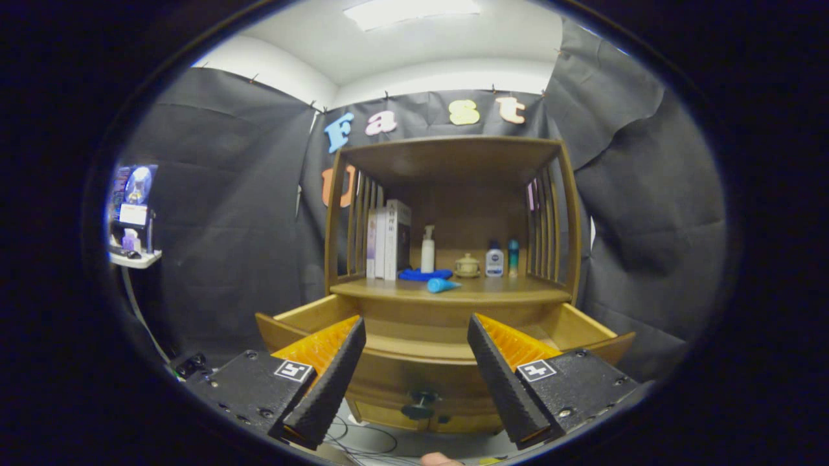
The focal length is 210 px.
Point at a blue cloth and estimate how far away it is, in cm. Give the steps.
Location: (410, 274)
Opposite edges: (400, 273), (451, 276)
Size in pixels = √((451 - 400)² + (276 - 273)²) = 51 px
Real size ≈ 15.8 cm
Distance from the camera = focal length × real size / size in pixels = 210 × 15.8 / 51 = 65.1 cm
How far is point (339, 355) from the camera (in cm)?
8.8
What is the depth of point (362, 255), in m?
0.625
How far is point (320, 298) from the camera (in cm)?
117.0
